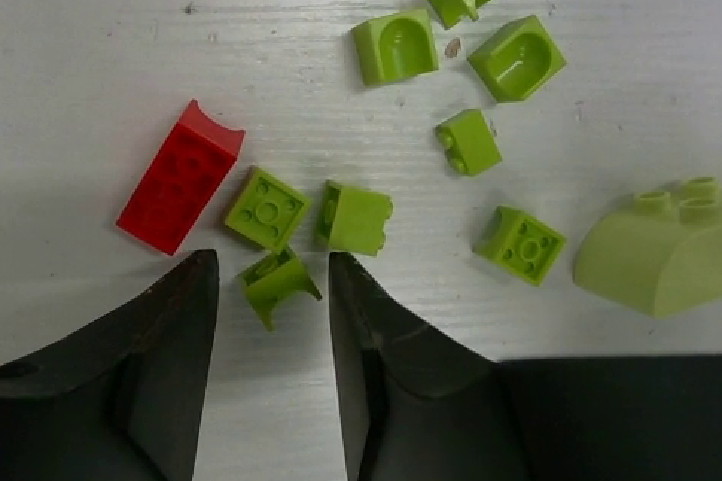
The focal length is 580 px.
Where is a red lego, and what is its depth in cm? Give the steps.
Position in the image: (200, 151)
Edge pixels: (143, 241), (217, 124)
Span in the image = √((217 − 143)² + (241 − 124)²) = 138 px
Real span ≈ 3.3 cm
Depth = focal length × real span ÷ span in the image = 580 × 3.3 ÷ 138 = 13.9 cm
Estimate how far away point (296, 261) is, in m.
0.150
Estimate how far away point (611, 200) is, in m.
0.173
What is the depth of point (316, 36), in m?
0.150
